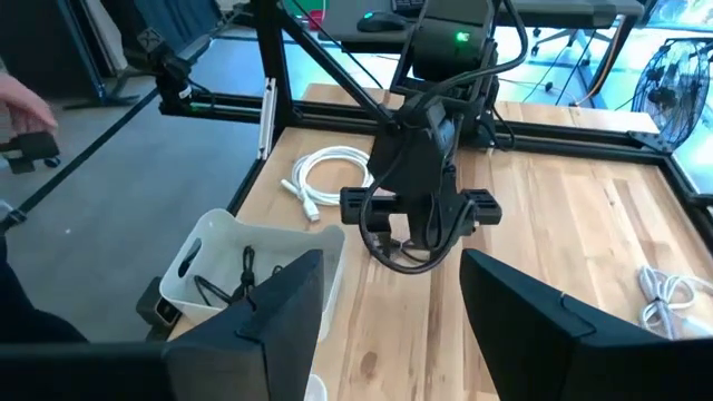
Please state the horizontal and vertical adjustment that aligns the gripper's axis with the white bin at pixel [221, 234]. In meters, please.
left: 0.211, then down: 0.165
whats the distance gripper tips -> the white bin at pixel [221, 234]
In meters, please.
0.449
